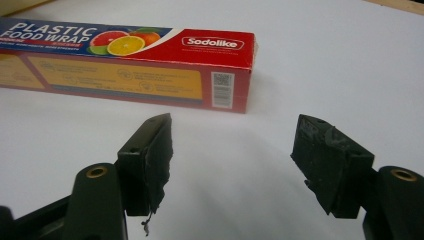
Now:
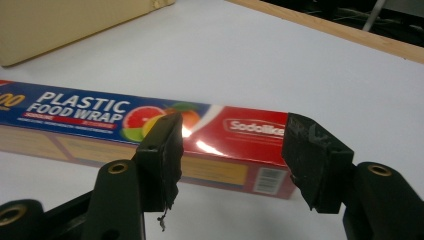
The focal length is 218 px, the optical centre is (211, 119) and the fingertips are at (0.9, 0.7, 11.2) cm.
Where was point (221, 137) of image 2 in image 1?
[177, 49]
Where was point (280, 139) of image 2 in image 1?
[232, 50]
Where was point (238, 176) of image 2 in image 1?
[194, 87]
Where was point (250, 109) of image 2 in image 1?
[207, 30]
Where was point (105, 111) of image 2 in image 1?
[74, 35]
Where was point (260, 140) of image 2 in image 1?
[212, 50]
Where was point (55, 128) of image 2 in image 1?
[26, 48]
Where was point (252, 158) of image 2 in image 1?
[203, 63]
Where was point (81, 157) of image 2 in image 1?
[55, 83]
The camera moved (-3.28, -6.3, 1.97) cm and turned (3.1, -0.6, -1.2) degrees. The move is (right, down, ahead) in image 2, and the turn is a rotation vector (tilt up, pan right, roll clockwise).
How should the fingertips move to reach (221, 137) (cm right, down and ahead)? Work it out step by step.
Same point in image 1: (177, 49)
Lens distortion: small
Corrected for the turn = (177, 49) rotated by (-3.1, 0.6, 1.2) degrees = (181, 61)
Parallax in y = 61 - 137 = -76 px
Pixels from centre = 61 - 119 = -58 px
Depth = (focal length × move down - pixels from centre × move ahead) / parallax = (218 × (-6.3) - (-58) × 1.97) / (-76) = (-1373.4 - (-114.26)) / (-76) = -1259.14 / (-76) = 16.6 cm
Right of the camera = (x - centre x) × depth / focal length = (221 - 211) × 16.6 / 218 = 0.8 cm
Down from the camera = (y - centre y) × depth / focal length = (137 - 119) × 16.6 / 218 = 1.4 cm
From the fingertips = (right, down, depth) - fingertips = (0.8, 1.4, 16.6) - (0.9, 0.7, 11.2) = (-0.1, 0.7, 5.4) cm
Is that point where the fingertips would close? no
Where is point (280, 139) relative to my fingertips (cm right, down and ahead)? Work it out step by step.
Same point in image 1: (232, 50)
Lens distortion: small
Corrected for the turn = (232, 50) rotated by (-3.1, 0.6, 1.2) degrees = (235, 63)
Parallax in y = 63 - 139 = -76 px
Pixels from centre = 63 - 119 = -56 px
Depth = (focal length × move down - pixels from centre × move ahead) / parallax = (218 × (-6.3) - (-56) × 1.97) / (-76) = (-1373.4 - (-110.32)) / (-76) = -1263.08 / (-76) = 16.6 cm
Right of the camera = (x - centre x) × depth / focal length = (280 - 211) × 16.6 / 218 = 5.3 cm
Down from the camera = (y - centre y) × depth / focal length = (139 - 119) × 16.6 / 218 = 1.5 cm
From the fingertips = (right, down, depth) - fingertips = (5.3, 1.5, 16.6) - (0.9, 0.7, 11.2) = (4.4, 0.8, 5.4) cm
Is that point where the fingertips would close? no
